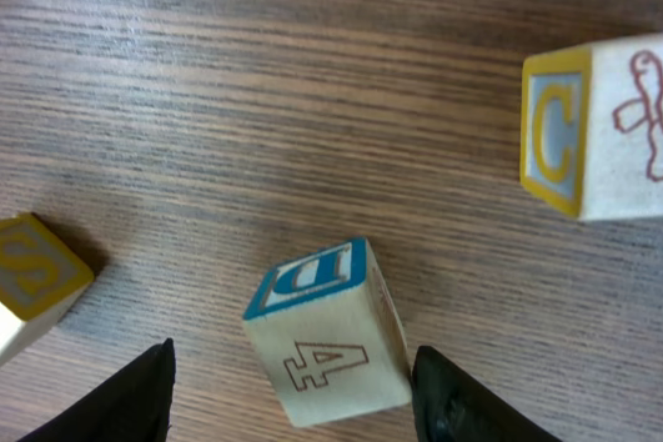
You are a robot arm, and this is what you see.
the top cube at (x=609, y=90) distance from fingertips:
8.2 centimeters
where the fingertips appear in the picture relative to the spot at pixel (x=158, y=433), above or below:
above
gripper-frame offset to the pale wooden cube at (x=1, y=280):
7.7 centimeters to the left, 1.2 centimeters up and 1.7 centimeters forward
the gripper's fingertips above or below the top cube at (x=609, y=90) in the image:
below
